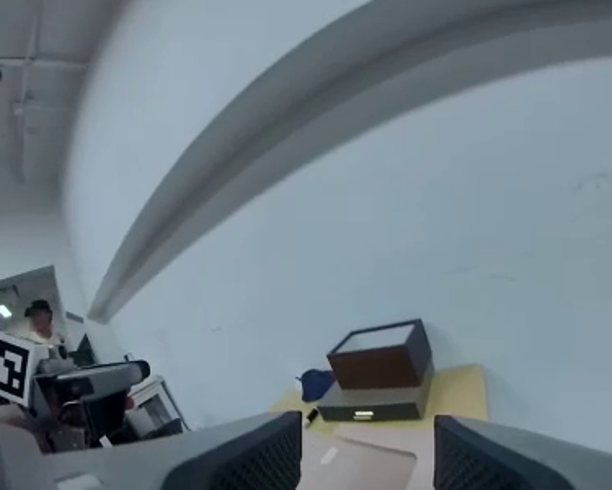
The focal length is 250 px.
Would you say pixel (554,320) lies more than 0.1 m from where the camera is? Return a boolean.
true
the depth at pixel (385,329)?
That's 0.53 m.
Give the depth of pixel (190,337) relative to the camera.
Looks like 1.13 m.
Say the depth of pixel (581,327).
Looks like 0.27 m.
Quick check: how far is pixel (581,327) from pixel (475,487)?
Best guess: 0.54 m.
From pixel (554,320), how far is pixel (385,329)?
I get 0.37 m.
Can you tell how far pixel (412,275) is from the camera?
Approximately 0.49 m.
